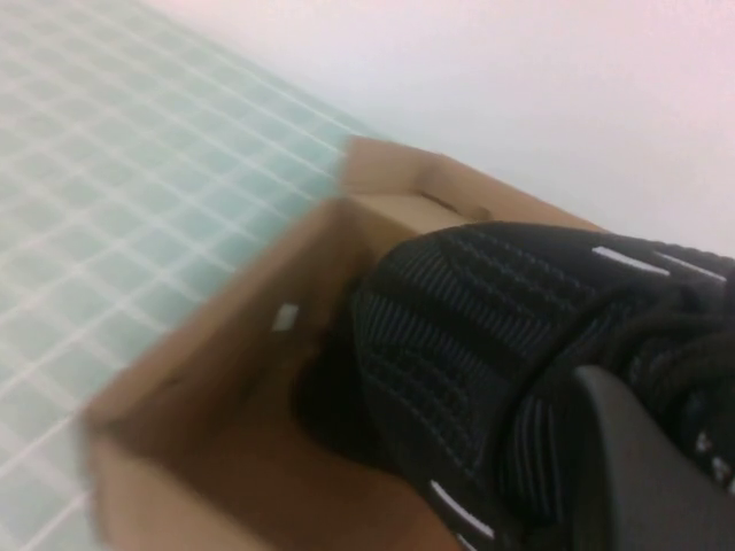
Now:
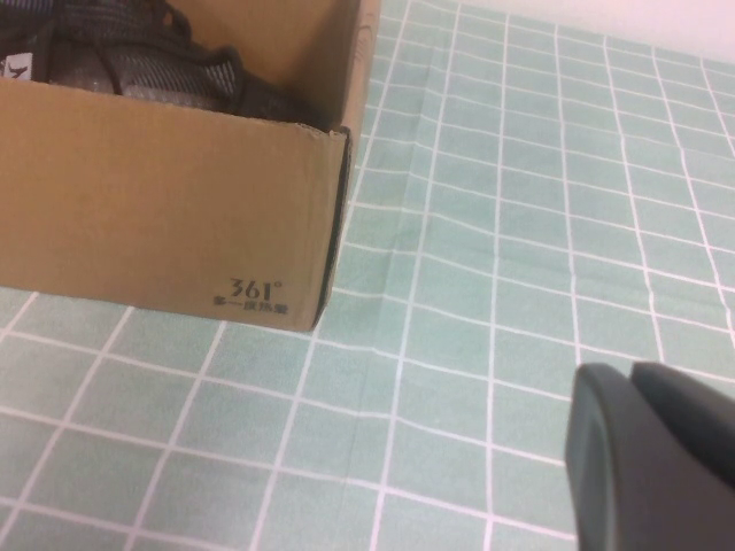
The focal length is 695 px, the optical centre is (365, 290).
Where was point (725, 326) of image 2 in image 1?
out of view
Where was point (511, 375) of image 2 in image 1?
out of view
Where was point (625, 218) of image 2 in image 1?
out of view
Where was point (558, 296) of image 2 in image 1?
out of view
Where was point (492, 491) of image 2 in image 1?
out of view
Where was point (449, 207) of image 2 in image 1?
out of view
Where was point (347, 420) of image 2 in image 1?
out of view
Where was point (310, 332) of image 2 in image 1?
out of view
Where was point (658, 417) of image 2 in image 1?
on the gripper
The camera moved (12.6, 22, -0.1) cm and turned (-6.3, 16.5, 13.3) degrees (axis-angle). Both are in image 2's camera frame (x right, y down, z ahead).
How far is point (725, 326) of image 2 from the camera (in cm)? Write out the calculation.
Same point in image 1: out of view, so can't triangulate
Depth by eye ≈ 42.4 cm
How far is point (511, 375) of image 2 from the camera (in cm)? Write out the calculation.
Same point in image 1: out of view, so can't triangulate
Depth by eye ≈ 37.2 cm
